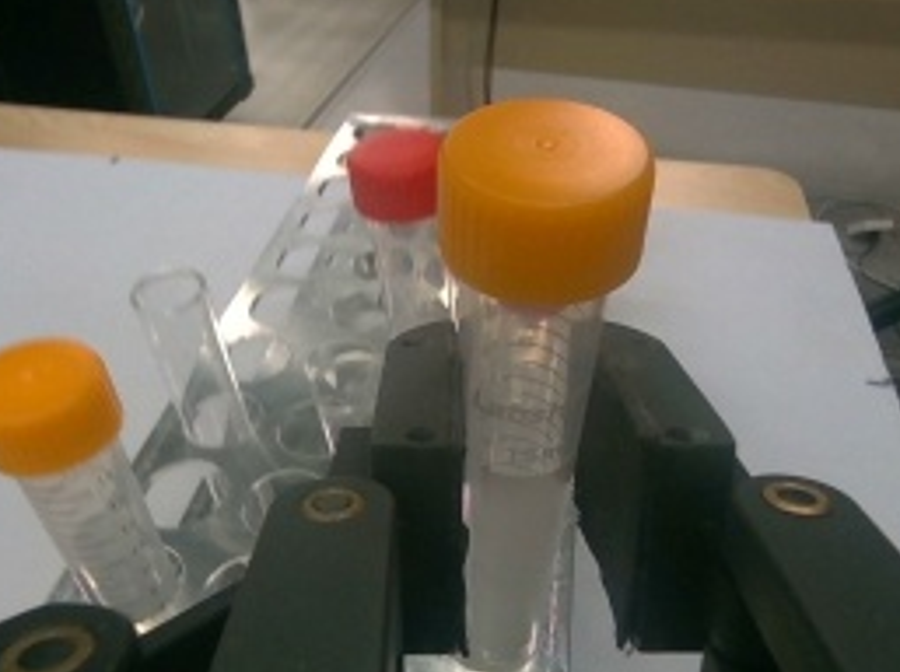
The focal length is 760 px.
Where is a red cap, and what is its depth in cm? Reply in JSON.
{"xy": [397, 155], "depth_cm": 14.9}
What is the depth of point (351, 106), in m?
2.160
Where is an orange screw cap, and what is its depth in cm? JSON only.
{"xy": [40, 404], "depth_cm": 10.8}
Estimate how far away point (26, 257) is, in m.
0.362
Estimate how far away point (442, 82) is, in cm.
155.2
